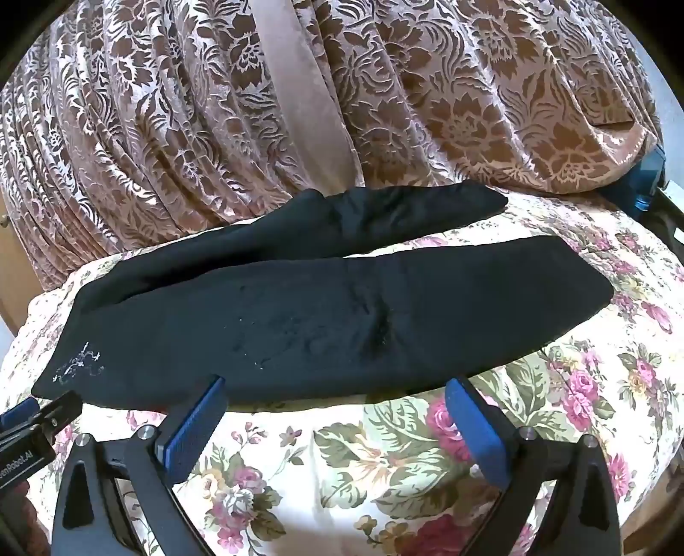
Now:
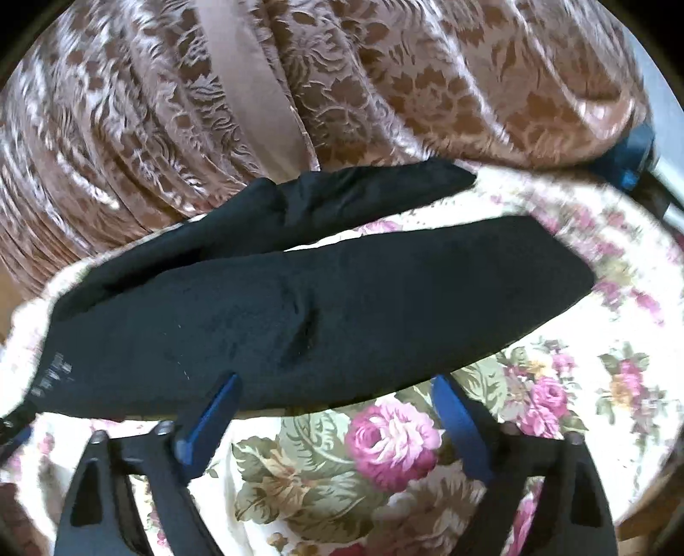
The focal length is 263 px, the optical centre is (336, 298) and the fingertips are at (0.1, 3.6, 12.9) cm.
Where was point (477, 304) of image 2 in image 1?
[521, 310]
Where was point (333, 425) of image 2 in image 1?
[414, 409]
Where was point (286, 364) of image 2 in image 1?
[363, 359]
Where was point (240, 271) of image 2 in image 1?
[302, 274]
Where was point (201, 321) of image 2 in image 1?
[265, 317]
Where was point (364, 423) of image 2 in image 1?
[441, 406]
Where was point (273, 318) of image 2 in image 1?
[345, 318]
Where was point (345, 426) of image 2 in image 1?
[424, 409]
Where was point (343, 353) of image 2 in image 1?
[415, 349]
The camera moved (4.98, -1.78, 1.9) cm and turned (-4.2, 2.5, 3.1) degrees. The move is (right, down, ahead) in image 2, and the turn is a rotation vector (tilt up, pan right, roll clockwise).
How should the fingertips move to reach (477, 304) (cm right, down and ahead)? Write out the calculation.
Match in image 1: (521, 310)
Lens distortion: too large to triangulate
Depth ≈ 18.8 cm
Right of the camera ≈ 11.2 cm
Down from the camera ≈ 0.5 cm
Offset = (right, down, depth) − fingertips = (11.2, 0.5, 18.8) − (0.1, 3.6, 12.9) = (11.1, -3.1, 5.9) cm
Is that point where the fingertips would close? no
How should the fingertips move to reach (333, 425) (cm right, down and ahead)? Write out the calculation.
Match in image 1: (414, 409)
Lens distortion: too large to triangulate
Depth ≈ 14.6 cm
Right of the camera ≈ -0.2 cm
Down from the camera ≈ 7.7 cm
Offset = (right, down, depth) − fingertips = (-0.2, 7.7, 14.6) − (0.1, 3.6, 12.9) = (-0.3, 4.1, 1.7) cm
Is that point where the fingertips would close? no
